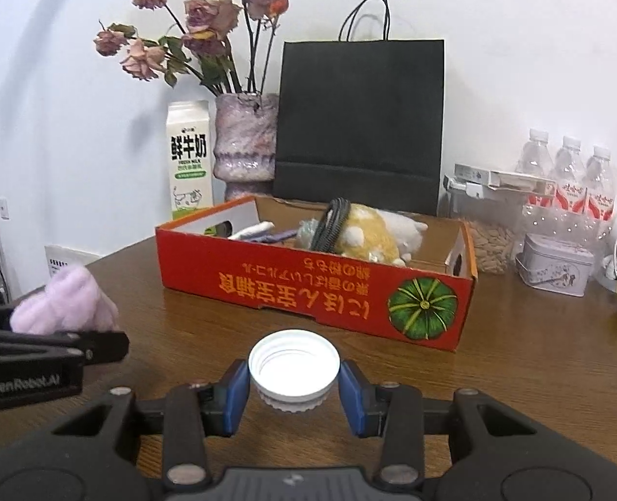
[request] Could you estimate how far the box at <318, 288> is from the camera? Answer in centimetres. Digits only.
[reply] 31.7
[request] Could you estimate how far the surface at <477, 337> is from the camera? Answer in centimetres. Digits only.
[reply] 31.2
[request] Could you estimate how far the white bottle cap at <293, 363> is from the camera? Answer in centimetres. Digits only.
[reply] 14.1
[request] Could you estimate how far the tin at <554, 271> is from the camera? Answer in centimetres. Digits only.
[reply] 41.5
[request] Could you estimate how far the surface at <248, 341> is from the camera? Answer in centimetres. Digits only.
[reply] 29.8
